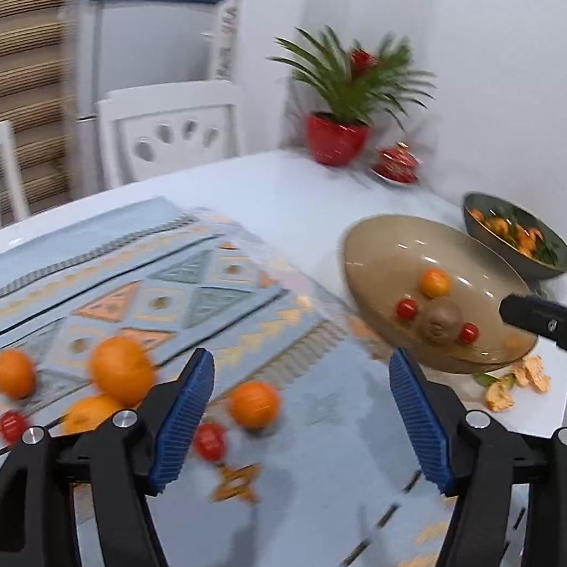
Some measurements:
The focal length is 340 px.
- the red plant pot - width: 137 mm
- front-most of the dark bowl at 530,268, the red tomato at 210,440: the red tomato
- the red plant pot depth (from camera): 736 mm
